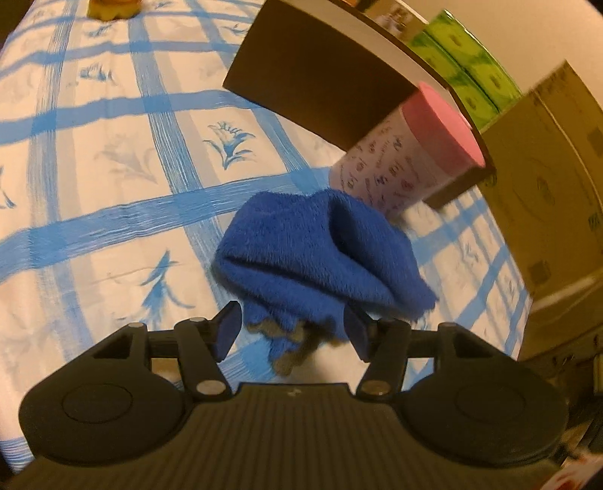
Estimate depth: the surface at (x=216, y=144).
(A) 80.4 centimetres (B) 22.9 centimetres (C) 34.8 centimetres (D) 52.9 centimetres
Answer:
B
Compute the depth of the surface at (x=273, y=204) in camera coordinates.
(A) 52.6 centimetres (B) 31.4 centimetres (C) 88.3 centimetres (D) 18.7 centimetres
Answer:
D
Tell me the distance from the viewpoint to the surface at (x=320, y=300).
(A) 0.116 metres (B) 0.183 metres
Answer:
B
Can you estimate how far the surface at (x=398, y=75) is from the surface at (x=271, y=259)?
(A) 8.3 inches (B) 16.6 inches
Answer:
A
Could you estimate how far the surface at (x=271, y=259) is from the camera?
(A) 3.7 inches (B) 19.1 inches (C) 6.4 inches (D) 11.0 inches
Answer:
C
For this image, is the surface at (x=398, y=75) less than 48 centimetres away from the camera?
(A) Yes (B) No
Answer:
A
